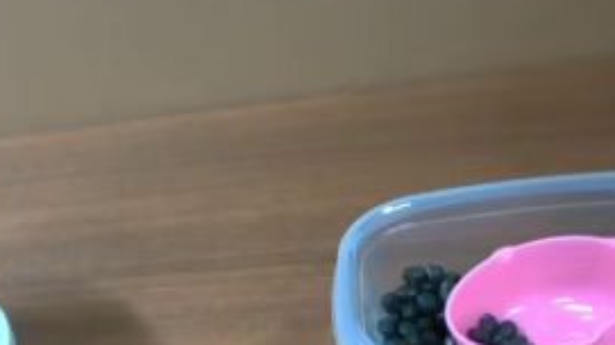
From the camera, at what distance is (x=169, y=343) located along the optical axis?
0.39 m

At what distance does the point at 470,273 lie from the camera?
309 mm

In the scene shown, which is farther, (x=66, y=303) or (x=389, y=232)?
(x=66, y=303)

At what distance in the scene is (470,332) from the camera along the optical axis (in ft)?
0.97

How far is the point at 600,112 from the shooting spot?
1.751ft

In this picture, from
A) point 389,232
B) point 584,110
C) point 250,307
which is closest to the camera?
point 389,232

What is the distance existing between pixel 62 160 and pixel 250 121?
0.16 metres

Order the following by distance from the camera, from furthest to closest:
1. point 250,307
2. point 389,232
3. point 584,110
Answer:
point 584,110
point 250,307
point 389,232

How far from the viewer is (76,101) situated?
0.64 meters

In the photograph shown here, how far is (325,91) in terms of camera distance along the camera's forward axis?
633 millimetres

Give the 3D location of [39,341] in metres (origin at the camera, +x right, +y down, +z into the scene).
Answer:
(-0.148, 0.093, 0.402)

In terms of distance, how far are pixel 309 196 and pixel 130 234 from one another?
121 mm

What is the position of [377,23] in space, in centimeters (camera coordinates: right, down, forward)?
(5.7, -12.2, 60.3)

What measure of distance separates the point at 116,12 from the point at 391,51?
0.761 feet

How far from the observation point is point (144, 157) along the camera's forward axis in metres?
0.58

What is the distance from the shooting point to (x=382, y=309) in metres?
0.32

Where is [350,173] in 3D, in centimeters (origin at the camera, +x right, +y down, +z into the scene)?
(2.9, 0.0, 51.2)

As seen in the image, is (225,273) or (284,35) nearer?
(225,273)

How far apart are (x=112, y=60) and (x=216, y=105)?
0.10 meters

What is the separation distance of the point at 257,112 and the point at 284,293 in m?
0.24

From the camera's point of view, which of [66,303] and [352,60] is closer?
[66,303]

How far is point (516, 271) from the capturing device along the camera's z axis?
1.011 feet

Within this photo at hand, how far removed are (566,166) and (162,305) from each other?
265 mm
